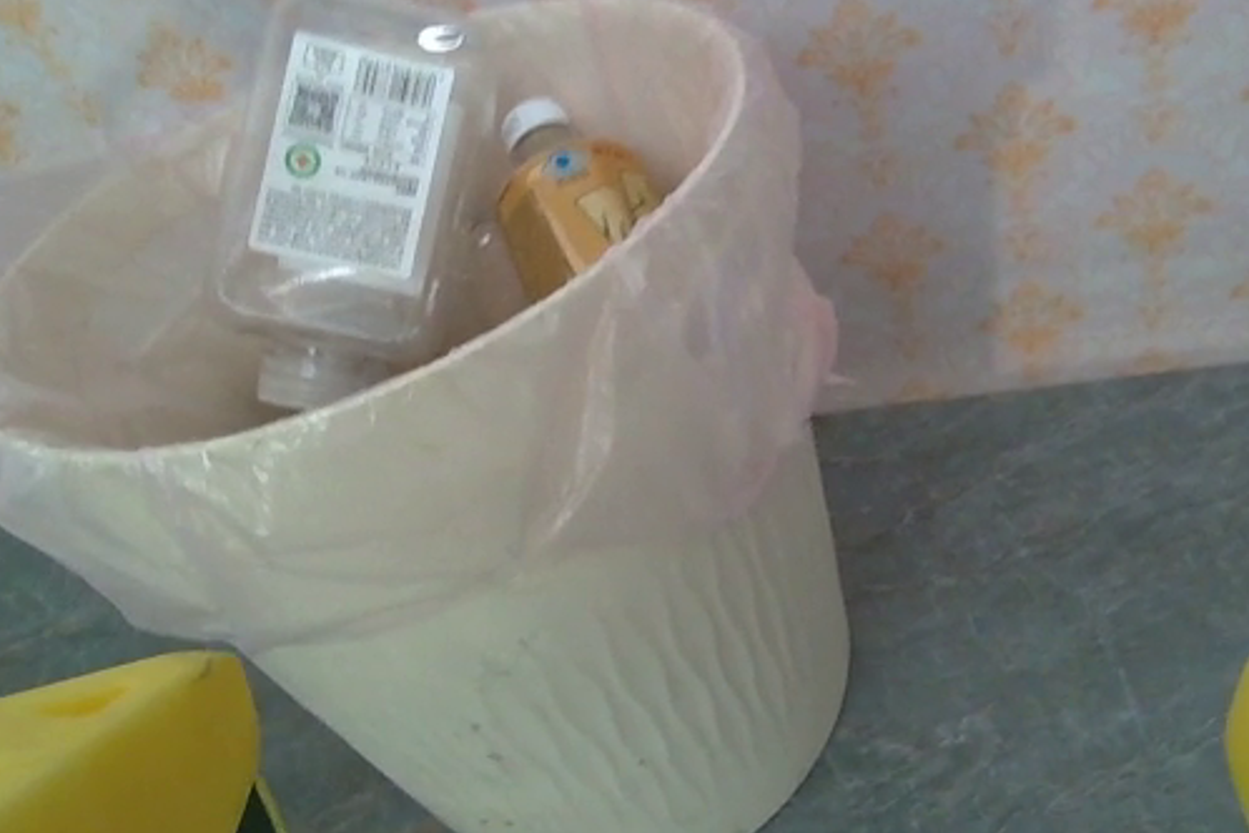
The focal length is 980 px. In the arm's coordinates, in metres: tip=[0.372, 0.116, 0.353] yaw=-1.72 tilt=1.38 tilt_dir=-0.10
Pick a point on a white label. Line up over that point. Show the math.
White label: at (354, 161)
Going straight down, the gripper lands: below the picture
Error right in the picture ≈ -0.164 m
Error up in the picture ≈ 0.282 m
Picture right, in the arm's axes = (cos(yaw), sin(yaw)) = (cos(-1.72), sin(-1.72)) = (-0.149, -0.989)
Picture up, in the arm's axes = (-sin(yaw), cos(yaw)) = (0.989, -0.149)
Move = error right × picture right + error up × picture up = -0.164 × (-0.149, -0.989) + 0.282 × (0.989, -0.149) = (0.303, 0.120) m
Goal = tip + move = (0.372, 0.116) + (0.303, 0.120) = (0.675, 0.236) m
Distance to move = √(0.303² + 0.120²) = 0.326 m
Lined up before moving (within 0.02 m)? 0.326 ≥ 0.02, so no
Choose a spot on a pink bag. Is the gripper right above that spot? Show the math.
Pink bag: at (680, 387)
Going straight down, the gripper lands: below the picture
Error right in the picture ≈ -0.036 m
Error up in the picture ≈ 0.144 m
Picture right, in the arm's axes = (cos(yaw), sin(yaw)) = (cos(-1.72), sin(-1.72)) = (-0.149, -0.989)
Picture up, in the arm's axes = (-sin(yaw), cos(yaw)) = (0.989, -0.149)
Move = error right × picture right + error up × picture up = -0.036 × (-0.149, -0.989) + 0.144 × (0.989, -0.149) = (0.148, 0.014) m
Goal = tip + move = (0.372, 0.116) + (0.148, 0.014) = (0.520, 0.130) m
Distance to move = √(0.148² + 0.014²) = 0.149 m
Lined up (within 0.02 m)? 0.149 ≥ 0.02, so no
